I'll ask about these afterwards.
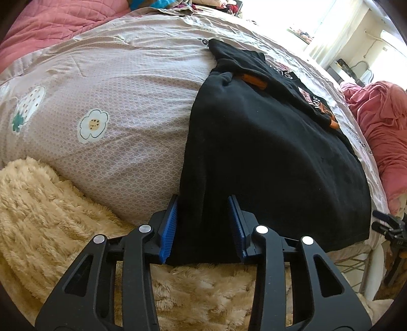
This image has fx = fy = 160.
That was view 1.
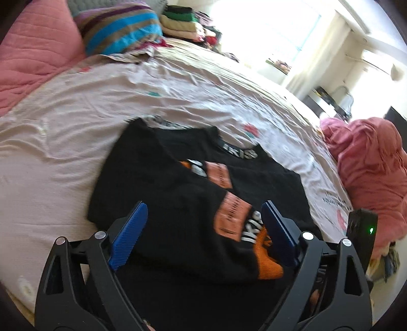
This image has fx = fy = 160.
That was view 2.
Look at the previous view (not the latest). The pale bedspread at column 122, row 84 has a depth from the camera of 14.4 centimeters.
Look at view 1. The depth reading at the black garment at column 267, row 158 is 13.0 centimeters.
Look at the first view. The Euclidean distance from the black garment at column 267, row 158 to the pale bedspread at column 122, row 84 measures 17.0 centimeters.
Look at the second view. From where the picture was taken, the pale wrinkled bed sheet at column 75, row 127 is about 20.9 centimeters away.
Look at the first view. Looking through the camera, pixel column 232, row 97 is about 14.2 centimeters away.
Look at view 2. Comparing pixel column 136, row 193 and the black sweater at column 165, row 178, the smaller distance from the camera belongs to pixel column 136, row 193.
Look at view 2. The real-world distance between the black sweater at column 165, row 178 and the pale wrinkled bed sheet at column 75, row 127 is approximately 20.0 centimeters.
